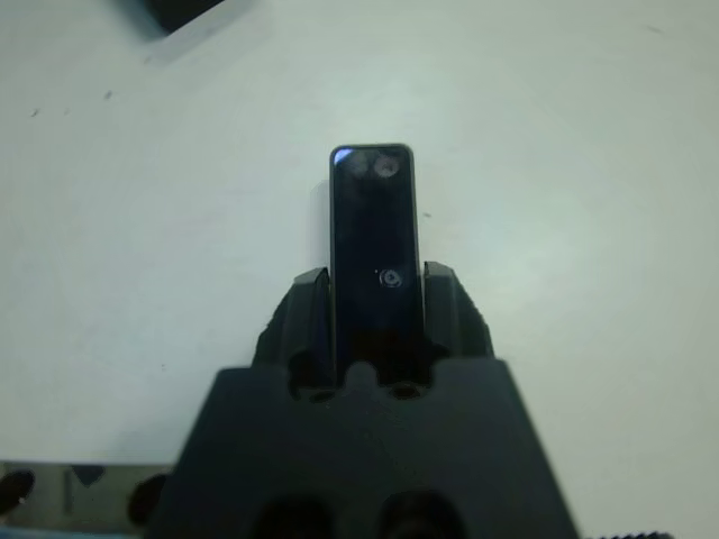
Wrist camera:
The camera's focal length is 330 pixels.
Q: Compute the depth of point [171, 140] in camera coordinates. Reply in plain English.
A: That's 0.126 m.
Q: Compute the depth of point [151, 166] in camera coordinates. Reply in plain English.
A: That's 0.125 m.
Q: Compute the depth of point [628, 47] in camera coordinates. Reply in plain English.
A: That's 0.134 m.
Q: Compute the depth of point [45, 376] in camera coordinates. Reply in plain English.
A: That's 0.112 m.
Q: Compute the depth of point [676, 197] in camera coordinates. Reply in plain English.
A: That's 0.122 m.
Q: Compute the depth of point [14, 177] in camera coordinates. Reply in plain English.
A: That's 0.124 m.
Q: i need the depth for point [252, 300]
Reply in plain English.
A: The depth is 0.117 m.
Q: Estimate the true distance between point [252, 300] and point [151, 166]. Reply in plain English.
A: Looks like 0.065 m.
